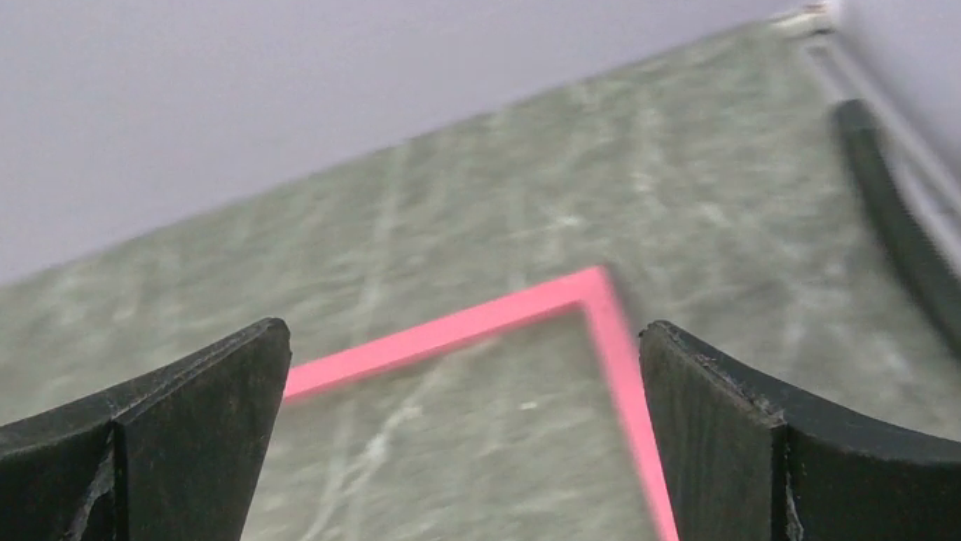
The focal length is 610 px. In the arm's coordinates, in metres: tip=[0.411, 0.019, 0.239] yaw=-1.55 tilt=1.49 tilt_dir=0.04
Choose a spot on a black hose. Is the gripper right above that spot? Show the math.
Black hose: pixel (933, 259)
Spot straight below the gripper: (606, 527)
Error right in the picture ≈ 0.197 m
Error up in the picture ≈ 0.118 m
Picture right, in the arm's axes = (cos(yaw), sin(yaw)) = (cos(-1.55), sin(-1.55)) = (0.021, -1.000)
Picture up, in the arm's axes = (-sin(yaw), cos(yaw)) = (1.000, 0.021)
Move = error right * picture right + error up * picture up = 0.197 * (0.021, -1.000) + 0.118 * (1.000, 0.021) = (0.122, -0.195) m
New position = tip + move = (0.411, 0.019) + (0.122, -0.195) = (0.533, -0.176) m
Length of the move = sqrt(0.122^2 + (-0.195)^2) = 0.230 m
Lined up (within 0.02 m)? 0.230 >= 0.02, so no
